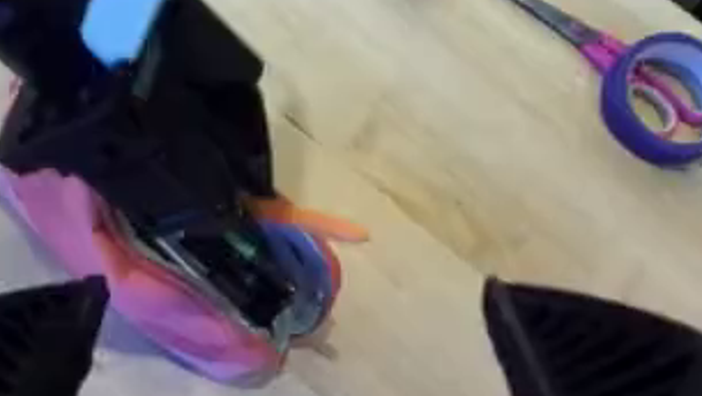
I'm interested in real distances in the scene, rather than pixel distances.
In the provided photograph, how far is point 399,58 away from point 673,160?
21.0 cm

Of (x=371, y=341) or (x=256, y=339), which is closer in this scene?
(x=256, y=339)

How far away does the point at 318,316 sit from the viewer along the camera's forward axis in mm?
485

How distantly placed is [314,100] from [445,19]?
132mm

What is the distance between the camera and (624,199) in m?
0.619

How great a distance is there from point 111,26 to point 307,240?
211mm

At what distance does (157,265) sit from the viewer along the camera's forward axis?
0.450m

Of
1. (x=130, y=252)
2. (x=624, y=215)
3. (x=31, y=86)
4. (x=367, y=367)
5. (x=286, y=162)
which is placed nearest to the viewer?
(x=31, y=86)

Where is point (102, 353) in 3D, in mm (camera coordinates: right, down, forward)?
(-147, 92, 485)

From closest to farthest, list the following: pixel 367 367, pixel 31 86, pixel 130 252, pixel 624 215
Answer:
pixel 31 86 → pixel 130 252 → pixel 367 367 → pixel 624 215

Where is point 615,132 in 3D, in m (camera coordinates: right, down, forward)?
(0.193, -0.048, 0.638)

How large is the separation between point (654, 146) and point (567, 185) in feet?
0.224

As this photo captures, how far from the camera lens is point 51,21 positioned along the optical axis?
272 mm

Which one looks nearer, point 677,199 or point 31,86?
point 31,86

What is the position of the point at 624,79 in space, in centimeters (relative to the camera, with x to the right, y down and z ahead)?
(19.7, -8.6, 63.0)

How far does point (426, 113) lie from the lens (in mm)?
612

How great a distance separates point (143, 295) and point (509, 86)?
333mm

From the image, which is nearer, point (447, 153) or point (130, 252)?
point (130, 252)

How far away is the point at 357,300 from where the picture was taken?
1.764 ft

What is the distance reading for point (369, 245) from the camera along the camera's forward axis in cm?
55.7

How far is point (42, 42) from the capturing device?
0.279 metres

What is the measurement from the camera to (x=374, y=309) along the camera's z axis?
538mm

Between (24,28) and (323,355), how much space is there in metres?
0.301
